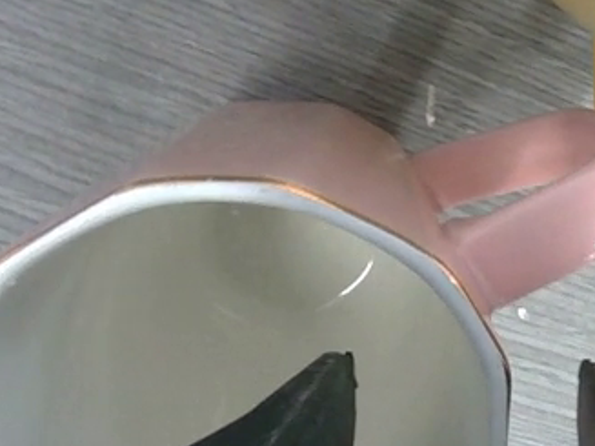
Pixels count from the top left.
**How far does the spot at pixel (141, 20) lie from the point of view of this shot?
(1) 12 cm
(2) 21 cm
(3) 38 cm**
2

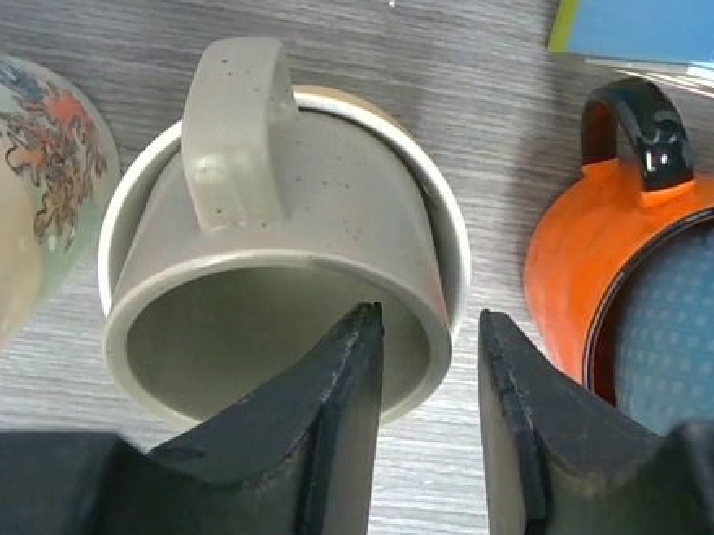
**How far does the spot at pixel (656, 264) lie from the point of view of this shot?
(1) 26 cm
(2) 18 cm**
2

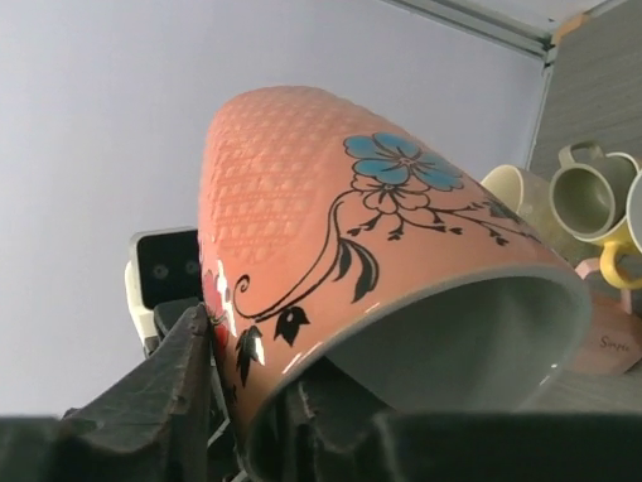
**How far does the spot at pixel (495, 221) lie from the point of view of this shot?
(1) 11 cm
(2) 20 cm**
1

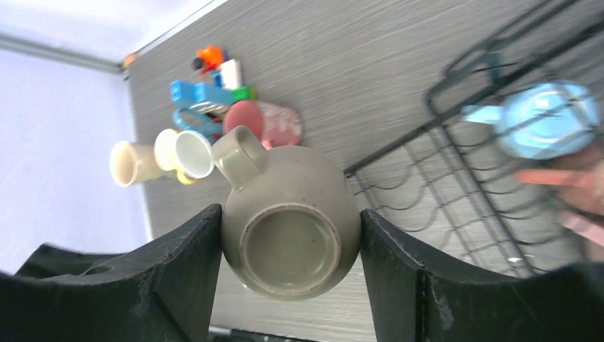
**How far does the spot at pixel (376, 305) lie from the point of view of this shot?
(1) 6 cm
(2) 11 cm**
2

